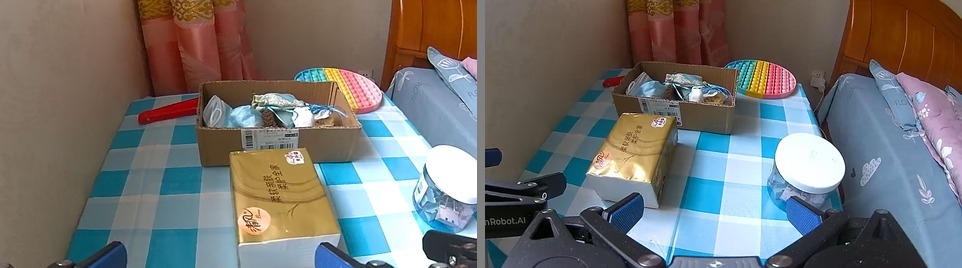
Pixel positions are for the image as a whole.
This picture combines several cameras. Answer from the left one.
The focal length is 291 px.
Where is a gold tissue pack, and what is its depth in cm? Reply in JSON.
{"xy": [281, 206], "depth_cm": 27.0}
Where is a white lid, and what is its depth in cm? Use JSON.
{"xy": [450, 188], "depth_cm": 25.5}
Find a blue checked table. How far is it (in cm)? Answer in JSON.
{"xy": [154, 195], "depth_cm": 38.2}
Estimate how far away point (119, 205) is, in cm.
37.3
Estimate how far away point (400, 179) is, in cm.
36.6
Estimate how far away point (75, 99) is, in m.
0.358
